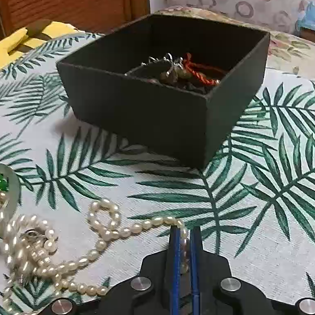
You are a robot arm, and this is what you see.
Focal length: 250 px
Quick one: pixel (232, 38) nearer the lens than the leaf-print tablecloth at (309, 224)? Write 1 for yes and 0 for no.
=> 0
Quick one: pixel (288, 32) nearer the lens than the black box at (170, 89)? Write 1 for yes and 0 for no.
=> 0
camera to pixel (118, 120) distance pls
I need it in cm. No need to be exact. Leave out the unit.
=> 18
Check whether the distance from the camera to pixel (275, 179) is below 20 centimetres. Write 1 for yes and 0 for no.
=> 1
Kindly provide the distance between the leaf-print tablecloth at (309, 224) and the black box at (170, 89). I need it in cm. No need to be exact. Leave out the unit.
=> 11
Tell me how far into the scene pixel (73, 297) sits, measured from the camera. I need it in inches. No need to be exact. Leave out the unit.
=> 4
